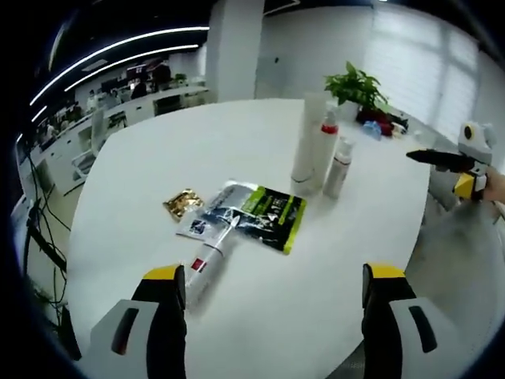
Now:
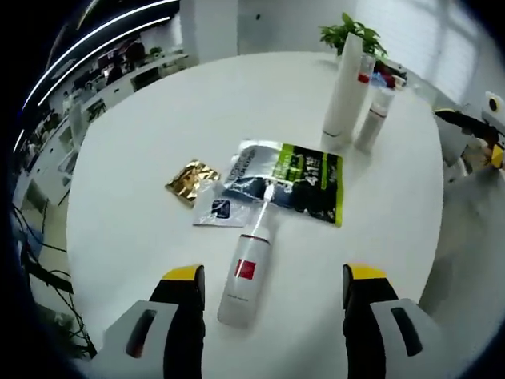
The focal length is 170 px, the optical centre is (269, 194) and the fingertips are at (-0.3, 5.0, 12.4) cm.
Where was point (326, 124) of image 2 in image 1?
[293, 171]
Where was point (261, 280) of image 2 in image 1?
[210, 277]
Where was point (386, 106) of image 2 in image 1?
[348, 155]
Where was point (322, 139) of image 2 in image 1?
[291, 184]
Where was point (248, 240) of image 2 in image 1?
[207, 248]
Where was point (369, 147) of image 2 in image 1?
[336, 192]
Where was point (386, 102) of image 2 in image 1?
[347, 151]
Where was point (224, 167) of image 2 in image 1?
[208, 198]
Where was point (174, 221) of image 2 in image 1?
[162, 231]
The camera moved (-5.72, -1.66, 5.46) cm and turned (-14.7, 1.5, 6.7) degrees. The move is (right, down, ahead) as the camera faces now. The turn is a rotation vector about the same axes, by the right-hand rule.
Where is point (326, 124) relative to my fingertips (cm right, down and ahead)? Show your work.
In image 1: (293, 171)
Lens distortion: too large to triangulate
Depth by eye ≈ 22.3 cm
Right of the camera ≈ 8.3 cm
Down from the camera ≈ -10.1 cm
From the fingertips = (right, down, depth) − fingertips = (8.3, -10.1, 22.3) − (-0.3, 5.0, 12.4) = (8.6, -15.1, 9.9) cm
Between the fingers? no
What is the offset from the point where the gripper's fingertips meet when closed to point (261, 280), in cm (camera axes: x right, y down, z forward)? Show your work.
In image 1: (210, 277)
Lens distortion: too large to triangulate
Depth by eye ≈ 13.4 cm
Right of the camera ≈ -0.7 cm
Down from the camera ≈ 7.4 cm
From the fingertips = (right, down, depth) − fingertips = (-0.7, 7.4, 13.4) − (-0.3, 5.0, 12.4) = (-0.4, 2.4, 1.0) cm
Between the fingers? no
